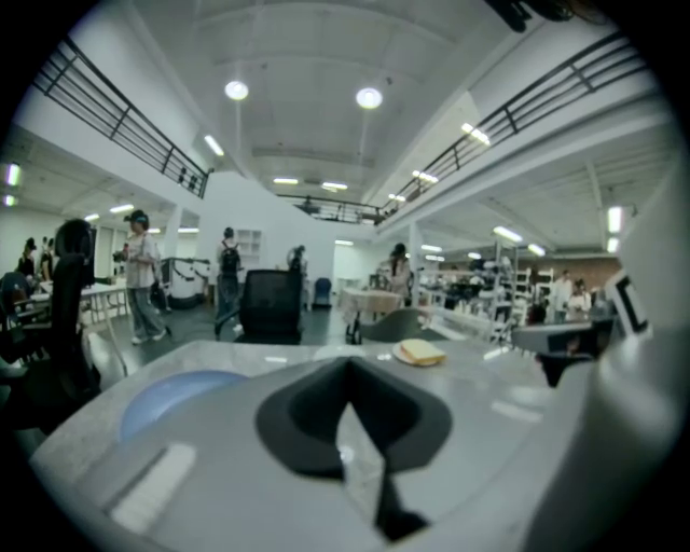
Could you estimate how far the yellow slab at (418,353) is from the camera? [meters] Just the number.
0.44
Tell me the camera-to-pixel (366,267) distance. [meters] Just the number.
6.37
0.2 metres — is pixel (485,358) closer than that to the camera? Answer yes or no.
no
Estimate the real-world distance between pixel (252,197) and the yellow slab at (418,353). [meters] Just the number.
4.64
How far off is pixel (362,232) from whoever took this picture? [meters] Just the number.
5.87
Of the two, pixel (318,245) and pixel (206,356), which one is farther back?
pixel (318,245)
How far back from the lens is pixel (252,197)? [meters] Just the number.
3.56
